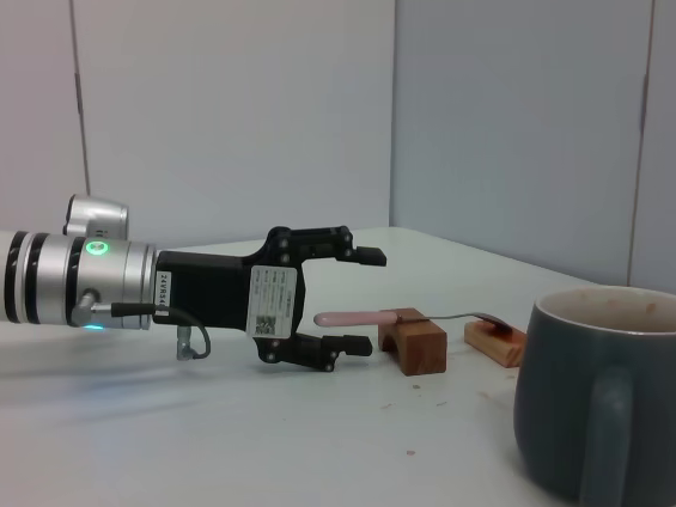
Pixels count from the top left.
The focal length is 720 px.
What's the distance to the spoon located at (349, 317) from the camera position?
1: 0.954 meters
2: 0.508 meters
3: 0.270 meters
2
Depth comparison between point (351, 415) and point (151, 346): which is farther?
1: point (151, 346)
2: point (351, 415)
1
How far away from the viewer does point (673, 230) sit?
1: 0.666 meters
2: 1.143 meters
1
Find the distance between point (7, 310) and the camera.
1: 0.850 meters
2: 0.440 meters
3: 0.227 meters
2
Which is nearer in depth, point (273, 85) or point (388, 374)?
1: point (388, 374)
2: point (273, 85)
1
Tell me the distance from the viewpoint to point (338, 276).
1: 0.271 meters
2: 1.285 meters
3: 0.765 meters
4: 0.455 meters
3
